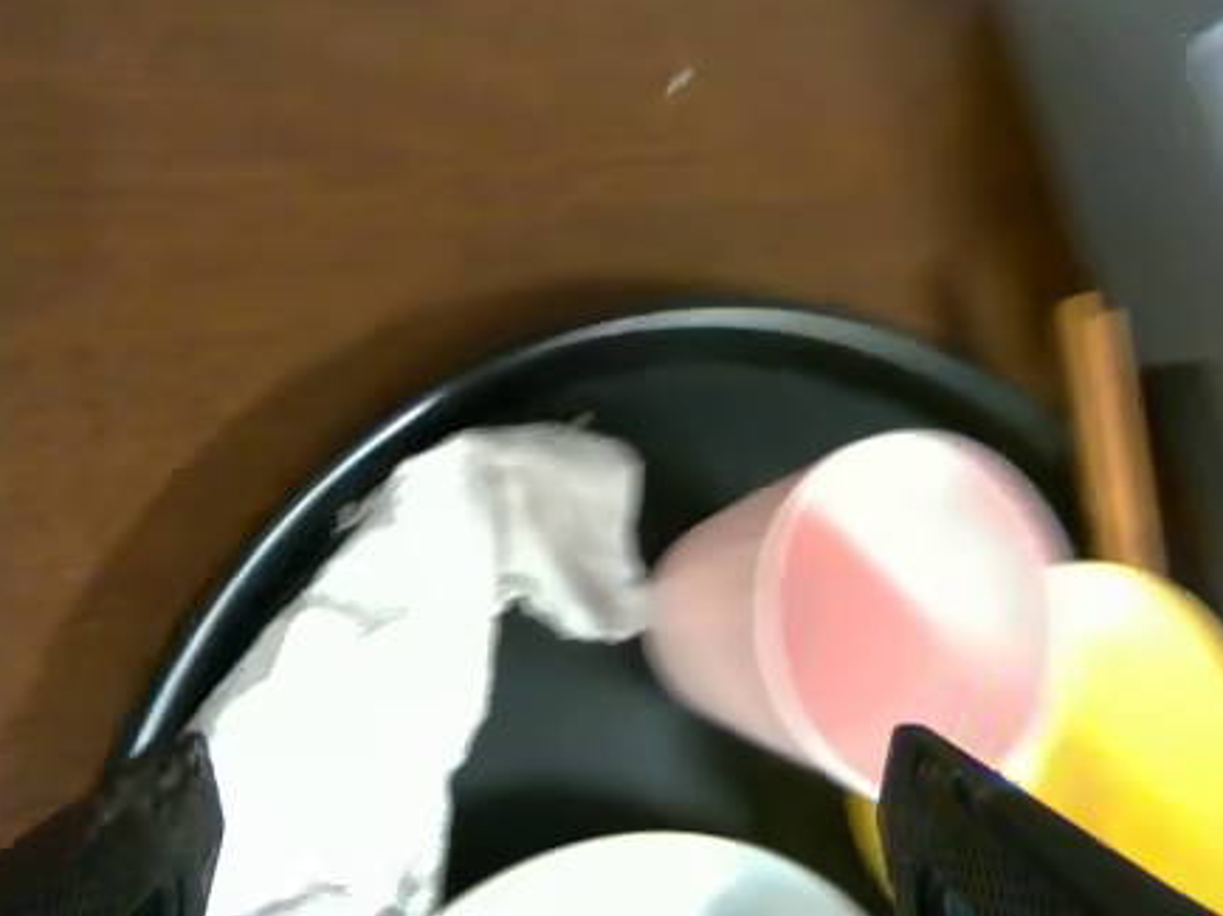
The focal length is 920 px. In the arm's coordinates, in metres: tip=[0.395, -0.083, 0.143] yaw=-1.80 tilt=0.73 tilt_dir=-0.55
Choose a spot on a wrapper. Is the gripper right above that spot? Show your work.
Wrapper: at (393, 686)
Spot straight below the gripper: (400, 715)
Error right in the picture ≈ -0.002 m
Error up in the picture ≈ 0.007 m
Picture right, in the arm's axes = (cos(yaw), sin(yaw)) = (cos(-1.80), sin(-1.80)) = (-0.227, -0.974)
Picture up, in the arm's axes = (-sin(yaw), cos(yaw)) = (0.974, -0.227)
Move = error right × picture right + error up × picture up = -0.002 × (-0.227, -0.974) + 0.007 × (0.974, -0.227) = (0.007, 0.000) m
Goal = tip + move = (0.395, -0.083) + (0.007, 0.000) = (0.402, -0.083) m
Length of the move = √(0.007² + 0.000²) = 0.007 m
Lined up (within 0.02 m)? 0.007 < 0.02, so yes
